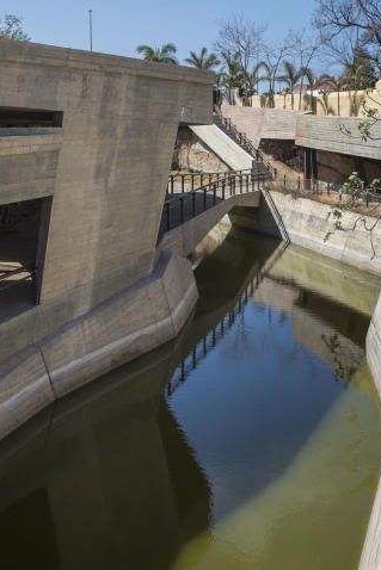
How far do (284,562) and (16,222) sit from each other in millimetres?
17017

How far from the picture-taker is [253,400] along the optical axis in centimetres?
1568

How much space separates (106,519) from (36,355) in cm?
415

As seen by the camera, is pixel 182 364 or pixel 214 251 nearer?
pixel 182 364

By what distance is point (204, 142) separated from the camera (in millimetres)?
38486

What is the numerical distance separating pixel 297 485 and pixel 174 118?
9747 millimetres

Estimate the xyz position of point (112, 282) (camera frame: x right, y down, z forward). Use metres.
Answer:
(-1.92, -0.08, 16.91)

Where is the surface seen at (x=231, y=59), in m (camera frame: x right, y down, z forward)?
(3.40, -18.92, 56.80)

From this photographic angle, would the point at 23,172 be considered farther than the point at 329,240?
No

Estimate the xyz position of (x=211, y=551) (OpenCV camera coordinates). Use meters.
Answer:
(0.32, 4.00, 10.51)

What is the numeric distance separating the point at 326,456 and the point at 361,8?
35178 millimetres

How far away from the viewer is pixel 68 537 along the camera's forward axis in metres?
10.8

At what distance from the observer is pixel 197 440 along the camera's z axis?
45.4 ft

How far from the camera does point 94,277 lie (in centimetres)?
1608

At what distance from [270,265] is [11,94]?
1846cm

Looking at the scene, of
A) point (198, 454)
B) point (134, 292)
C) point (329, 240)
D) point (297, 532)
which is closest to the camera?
point (297, 532)

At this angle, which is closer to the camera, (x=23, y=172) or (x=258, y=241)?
(x=23, y=172)

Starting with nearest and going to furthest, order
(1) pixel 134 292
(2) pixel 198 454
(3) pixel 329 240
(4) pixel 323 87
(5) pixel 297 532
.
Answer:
(5) pixel 297 532
(2) pixel 198 454
(1) pixel 134 292
(3) pixel 329 240
(4) pixel 323 87

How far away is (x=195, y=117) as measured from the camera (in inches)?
732

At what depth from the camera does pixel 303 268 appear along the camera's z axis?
1120 inches

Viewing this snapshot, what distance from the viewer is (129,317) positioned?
56.7 ft

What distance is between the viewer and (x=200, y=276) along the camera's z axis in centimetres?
2710

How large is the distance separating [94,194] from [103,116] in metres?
1.74
